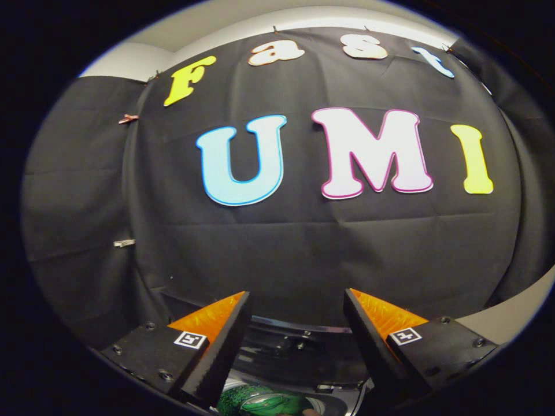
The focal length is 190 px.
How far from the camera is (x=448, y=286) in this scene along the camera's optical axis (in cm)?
38.5

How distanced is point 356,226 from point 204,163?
53.9cm

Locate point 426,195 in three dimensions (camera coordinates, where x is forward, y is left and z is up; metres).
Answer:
(0.427, -0.429, 0.050)

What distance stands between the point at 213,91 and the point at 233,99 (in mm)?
137

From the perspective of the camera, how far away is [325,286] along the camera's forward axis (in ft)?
1.680

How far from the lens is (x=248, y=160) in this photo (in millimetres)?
564

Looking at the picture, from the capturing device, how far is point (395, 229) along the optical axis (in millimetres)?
456

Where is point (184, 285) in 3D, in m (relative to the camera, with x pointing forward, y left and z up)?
(0.665, 0.402, -0.361)

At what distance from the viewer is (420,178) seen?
0.430 metres

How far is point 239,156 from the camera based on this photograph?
1.874ft

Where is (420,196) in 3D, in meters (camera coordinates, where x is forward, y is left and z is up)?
(0.433, -0.409, 0.045)

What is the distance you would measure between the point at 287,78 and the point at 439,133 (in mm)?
561

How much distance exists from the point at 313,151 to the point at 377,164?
0.610ft

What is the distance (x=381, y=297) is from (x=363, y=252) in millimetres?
191

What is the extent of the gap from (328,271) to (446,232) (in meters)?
0.404

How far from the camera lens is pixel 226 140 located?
1.905ft

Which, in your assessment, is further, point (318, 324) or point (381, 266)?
point (318, 324)

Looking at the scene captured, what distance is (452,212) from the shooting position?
397mm

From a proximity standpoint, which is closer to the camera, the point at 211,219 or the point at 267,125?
the point at 267,125

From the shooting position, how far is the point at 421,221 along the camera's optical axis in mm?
432

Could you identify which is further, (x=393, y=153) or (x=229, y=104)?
(x=229, y=104)
